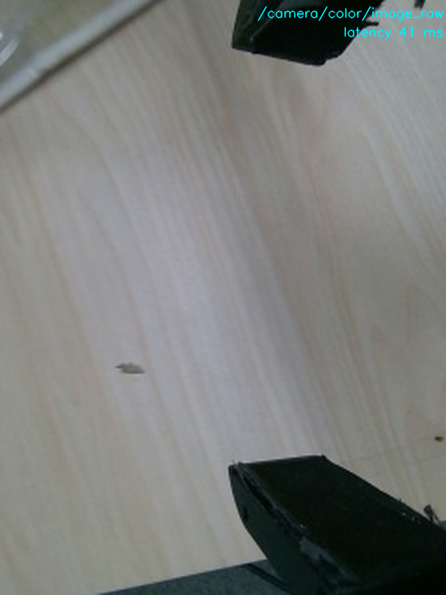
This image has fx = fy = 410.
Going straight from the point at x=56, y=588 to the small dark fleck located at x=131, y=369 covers 139 mm.
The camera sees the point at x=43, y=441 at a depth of 233 mm.
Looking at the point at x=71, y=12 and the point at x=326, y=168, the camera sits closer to the point at x=326, y=168.
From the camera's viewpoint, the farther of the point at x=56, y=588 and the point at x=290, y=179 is the point at x=56, y=588.
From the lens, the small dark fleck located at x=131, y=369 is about 217 mm away.
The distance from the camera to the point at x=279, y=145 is 194 mm.
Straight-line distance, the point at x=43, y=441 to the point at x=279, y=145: 208 mm.
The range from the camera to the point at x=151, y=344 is 214 mm.
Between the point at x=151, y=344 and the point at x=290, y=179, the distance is 110 mm.
